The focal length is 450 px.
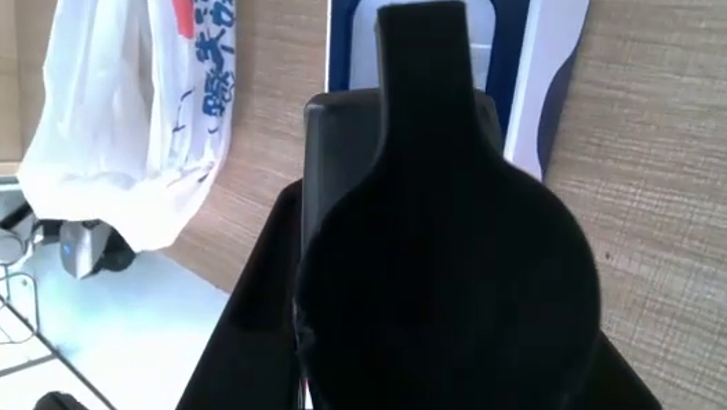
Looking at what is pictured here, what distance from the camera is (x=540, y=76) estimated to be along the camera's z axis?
7.31 inches

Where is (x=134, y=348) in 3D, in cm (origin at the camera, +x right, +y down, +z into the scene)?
(-101.1, 63.4, 191.5)

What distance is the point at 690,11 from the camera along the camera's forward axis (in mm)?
186

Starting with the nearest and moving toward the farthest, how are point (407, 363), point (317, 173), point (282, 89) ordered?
1. point (407, 363)
2. point (317, 173)
3. point (282, 89)

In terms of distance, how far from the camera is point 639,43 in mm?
197

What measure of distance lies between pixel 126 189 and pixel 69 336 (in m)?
2.523

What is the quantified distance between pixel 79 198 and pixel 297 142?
0.171m

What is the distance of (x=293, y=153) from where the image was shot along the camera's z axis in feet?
1.036

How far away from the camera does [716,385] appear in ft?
0.622

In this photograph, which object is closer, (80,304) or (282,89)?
(282,89)

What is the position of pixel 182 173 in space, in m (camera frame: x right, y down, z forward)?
(-0.130, -0.023, 0.319)

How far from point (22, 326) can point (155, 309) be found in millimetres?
1439

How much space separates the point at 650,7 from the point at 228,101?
0.838ft

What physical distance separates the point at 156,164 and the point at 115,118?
0.122 meters

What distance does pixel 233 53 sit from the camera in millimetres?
322

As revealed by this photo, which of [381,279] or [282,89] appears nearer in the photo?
[381,279]

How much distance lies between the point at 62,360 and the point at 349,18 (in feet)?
9.556

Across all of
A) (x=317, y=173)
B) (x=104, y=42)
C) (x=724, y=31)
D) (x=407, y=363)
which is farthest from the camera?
(x=104, y=42)

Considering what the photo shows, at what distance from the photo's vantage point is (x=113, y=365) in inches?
79.78

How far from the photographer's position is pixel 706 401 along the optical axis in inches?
7.54

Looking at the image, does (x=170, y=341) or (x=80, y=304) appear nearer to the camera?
(x=170, y=341)

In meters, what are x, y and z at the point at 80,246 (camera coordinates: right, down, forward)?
(-1.058, 0.154, 1.623)

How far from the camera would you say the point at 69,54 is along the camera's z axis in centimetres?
38.6
